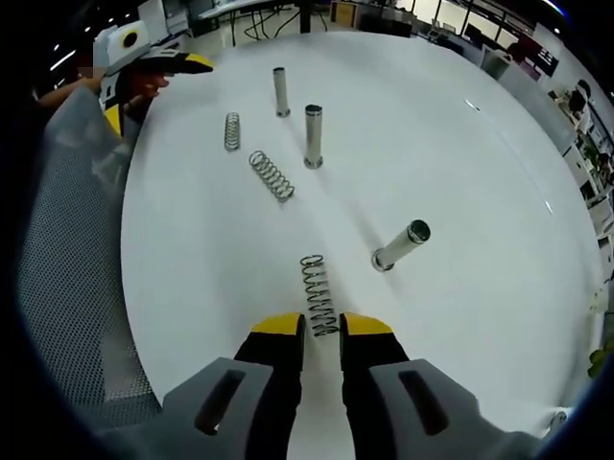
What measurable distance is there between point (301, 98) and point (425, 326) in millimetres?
272

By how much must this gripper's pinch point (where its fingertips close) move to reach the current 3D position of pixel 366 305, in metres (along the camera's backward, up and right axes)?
(-0.001, 0.009, 0.030)

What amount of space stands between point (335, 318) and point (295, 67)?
362 mm

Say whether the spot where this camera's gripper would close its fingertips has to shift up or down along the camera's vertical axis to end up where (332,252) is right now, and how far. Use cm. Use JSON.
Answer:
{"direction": "up", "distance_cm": 4.4}

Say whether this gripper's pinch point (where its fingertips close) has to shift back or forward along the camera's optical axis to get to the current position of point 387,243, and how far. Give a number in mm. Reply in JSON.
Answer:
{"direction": "forward", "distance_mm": 19}

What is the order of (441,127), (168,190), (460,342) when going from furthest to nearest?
1. (441,127)
2. (168,190)
3. (460,342)

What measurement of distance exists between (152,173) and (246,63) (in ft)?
0.944

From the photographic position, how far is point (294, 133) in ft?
0.624

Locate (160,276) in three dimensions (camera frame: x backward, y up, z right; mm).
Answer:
(-130, -42, -128)

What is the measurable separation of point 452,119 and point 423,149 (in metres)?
0.123

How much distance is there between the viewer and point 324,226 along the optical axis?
14.9 centimetres

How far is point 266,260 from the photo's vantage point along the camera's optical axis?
0.139 m

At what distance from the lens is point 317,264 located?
0.138 meters

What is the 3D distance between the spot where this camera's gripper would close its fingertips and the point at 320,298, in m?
0.015

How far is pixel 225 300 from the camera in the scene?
126mm

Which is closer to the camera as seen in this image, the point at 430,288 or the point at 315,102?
the point at 430,288

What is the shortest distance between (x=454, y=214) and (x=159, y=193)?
28.8cm

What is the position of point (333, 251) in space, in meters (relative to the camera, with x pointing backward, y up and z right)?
(-0.142, -0.018, 0.013)

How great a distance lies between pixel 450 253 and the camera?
0.462 feet

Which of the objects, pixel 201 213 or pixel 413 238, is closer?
pixel 413 238

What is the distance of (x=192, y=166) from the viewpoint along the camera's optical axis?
175 mm

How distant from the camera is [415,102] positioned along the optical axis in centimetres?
23.2

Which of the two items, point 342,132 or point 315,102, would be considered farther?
point 315,102

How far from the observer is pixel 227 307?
0.124m

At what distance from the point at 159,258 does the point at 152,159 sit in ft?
0.458

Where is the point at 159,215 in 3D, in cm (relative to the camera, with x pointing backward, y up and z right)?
(-15.3, 1.1, -14.7)

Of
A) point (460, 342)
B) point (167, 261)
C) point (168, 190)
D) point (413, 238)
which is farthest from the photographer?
point (168, 190)
